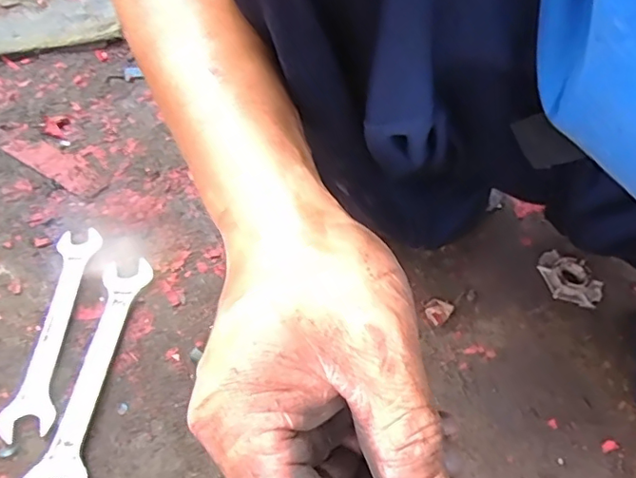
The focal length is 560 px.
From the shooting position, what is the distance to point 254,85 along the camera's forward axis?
22.7 centimetres

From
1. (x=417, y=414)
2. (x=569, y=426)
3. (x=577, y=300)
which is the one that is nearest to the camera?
(x=417, y=414)

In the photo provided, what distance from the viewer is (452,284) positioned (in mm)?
547

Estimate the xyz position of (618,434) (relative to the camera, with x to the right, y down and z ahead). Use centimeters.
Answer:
(25.4, 16.6, 47.3)

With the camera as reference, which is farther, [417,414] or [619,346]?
[619,346]

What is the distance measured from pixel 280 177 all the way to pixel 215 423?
89 mm

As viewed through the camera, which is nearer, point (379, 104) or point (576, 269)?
point (379, 104)

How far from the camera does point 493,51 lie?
9.18 inches

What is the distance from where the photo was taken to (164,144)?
640 millimetres

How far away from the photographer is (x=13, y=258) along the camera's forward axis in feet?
1.740

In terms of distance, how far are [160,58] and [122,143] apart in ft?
1.418

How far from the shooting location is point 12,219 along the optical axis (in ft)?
1.842

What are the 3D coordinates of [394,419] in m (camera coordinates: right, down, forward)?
(0.022, 0.052, 0.158)

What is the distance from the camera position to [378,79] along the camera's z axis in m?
0.215

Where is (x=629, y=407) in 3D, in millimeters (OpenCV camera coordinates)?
(271, 146, 485)

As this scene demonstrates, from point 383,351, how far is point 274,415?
3.6 cm

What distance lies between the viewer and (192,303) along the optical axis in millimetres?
515

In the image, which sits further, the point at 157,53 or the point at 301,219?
the point at 157,53

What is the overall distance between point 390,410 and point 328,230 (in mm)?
60

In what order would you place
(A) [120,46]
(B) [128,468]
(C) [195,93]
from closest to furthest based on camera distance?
(C) [195,93]
(B) [128,468]
(A) [120,46]

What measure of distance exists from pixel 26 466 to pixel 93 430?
0.054m

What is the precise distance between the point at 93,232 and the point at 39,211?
77mm

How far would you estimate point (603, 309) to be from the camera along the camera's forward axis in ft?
1.756
